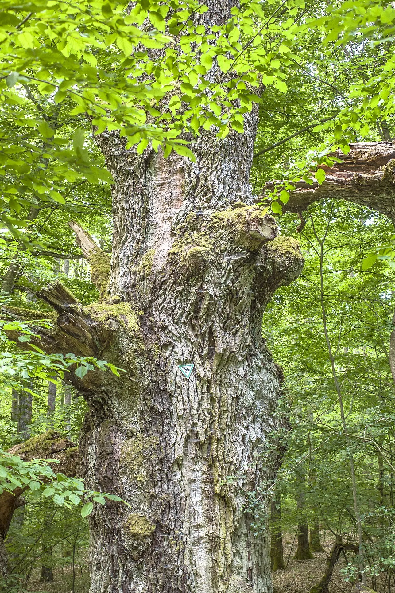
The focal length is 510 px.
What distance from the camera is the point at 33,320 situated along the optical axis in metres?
3.61

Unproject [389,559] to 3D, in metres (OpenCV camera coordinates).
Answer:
(1.65, 2.26, 4.31)

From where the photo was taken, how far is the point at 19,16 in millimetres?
1900

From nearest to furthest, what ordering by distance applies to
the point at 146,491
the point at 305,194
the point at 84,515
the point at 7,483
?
1. the point at 84,515
2. the point at 7,483
3. the point at 146,491
4. the point at 305,194

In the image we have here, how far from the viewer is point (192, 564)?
11.7 ft

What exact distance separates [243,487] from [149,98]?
9.58 feet

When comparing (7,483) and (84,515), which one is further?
(7,483)

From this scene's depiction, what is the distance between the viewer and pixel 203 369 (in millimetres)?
4018

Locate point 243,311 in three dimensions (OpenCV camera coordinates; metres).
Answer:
(0.39, 0.13, 4.26)

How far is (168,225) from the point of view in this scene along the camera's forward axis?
437 cm

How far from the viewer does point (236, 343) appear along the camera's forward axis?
415cm

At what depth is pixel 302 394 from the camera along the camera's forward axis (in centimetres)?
576

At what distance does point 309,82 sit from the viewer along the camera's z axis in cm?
705

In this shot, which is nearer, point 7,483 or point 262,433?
point 7,483

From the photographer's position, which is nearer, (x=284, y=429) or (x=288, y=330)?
(x=284, y=429)

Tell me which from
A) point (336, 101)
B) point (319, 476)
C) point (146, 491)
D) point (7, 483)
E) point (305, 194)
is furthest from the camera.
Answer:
point (336, 101)

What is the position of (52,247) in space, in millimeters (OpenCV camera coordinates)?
(-2179, -739, 7595)

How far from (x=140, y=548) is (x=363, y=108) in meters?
3.68

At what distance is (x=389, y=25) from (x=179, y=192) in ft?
8.02

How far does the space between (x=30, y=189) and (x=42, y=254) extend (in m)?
5.74

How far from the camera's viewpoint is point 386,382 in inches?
297

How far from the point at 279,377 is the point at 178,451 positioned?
124cm

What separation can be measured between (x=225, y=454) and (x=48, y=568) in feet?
23.9
